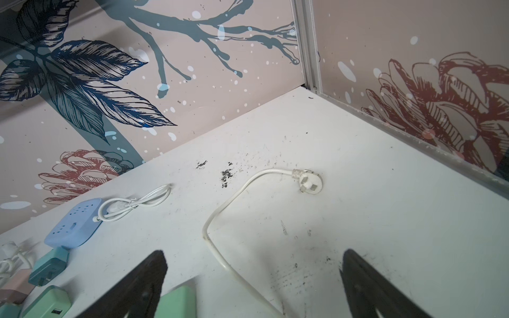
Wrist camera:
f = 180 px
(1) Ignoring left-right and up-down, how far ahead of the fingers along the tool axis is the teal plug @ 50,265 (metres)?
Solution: 0.141 m
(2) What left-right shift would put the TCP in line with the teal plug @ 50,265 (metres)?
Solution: left by 0.355 m
